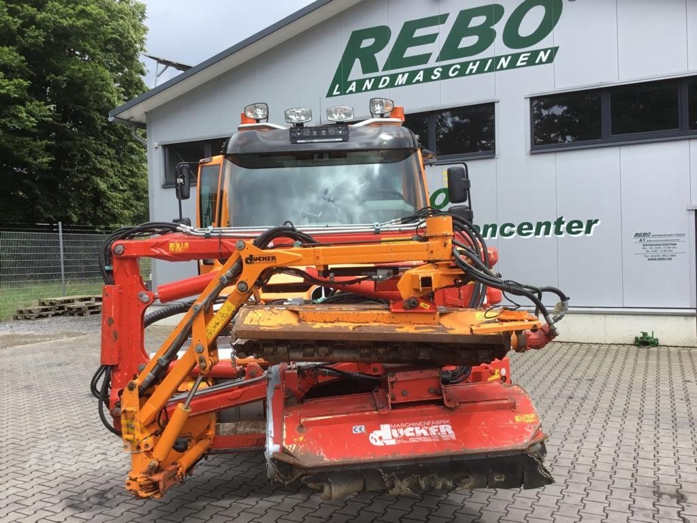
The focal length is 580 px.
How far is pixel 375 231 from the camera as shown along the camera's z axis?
367 cm

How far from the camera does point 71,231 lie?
15.5 metres

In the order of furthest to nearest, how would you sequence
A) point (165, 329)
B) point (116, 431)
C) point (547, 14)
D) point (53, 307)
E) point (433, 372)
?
point (53, 307)
point (165, 329)
point (547, 14)
point (116, 431)
point (433, 372)

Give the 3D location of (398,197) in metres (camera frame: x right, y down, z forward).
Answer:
(0.40, -0.51, 4.70)

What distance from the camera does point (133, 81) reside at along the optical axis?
26.3 metres

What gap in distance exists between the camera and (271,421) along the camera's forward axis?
119 inches

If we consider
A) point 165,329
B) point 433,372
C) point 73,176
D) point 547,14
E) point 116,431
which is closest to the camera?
point 433,372

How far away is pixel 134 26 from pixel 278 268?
27.3 m

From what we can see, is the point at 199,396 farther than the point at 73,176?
No

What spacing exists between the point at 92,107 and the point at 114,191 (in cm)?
343

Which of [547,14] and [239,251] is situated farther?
[547,14]

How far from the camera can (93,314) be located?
15.2m

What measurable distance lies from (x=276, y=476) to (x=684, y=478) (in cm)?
312

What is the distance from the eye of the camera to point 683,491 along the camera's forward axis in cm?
397

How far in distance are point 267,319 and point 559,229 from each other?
7664 millimetres

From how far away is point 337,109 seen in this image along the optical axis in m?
5.26

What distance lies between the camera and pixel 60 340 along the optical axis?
11.7 meters

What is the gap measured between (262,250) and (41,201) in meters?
22.7

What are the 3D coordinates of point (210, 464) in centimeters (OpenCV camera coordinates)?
(-114, 167, 480)

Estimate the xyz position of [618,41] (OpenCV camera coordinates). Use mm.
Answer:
(4181, -3411, 9023)

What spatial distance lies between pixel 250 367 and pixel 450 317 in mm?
1415

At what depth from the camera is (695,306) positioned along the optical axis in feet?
28.6

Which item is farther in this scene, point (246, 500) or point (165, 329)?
point (165, 329)
